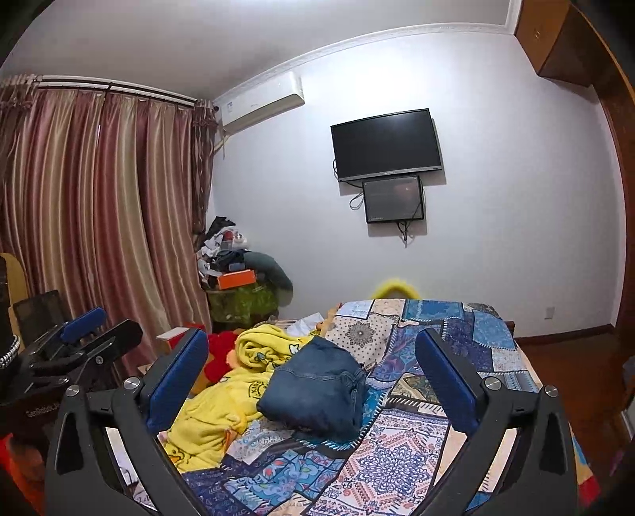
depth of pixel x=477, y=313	0.8 m
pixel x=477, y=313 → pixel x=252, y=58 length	2.3 m
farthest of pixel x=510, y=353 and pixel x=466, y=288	pixel x=466, y=288
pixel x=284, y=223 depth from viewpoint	2.0 m
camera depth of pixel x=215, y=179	2.2 m
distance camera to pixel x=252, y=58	1.5 m
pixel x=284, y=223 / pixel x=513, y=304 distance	1.9 m
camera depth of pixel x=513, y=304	1.2 m
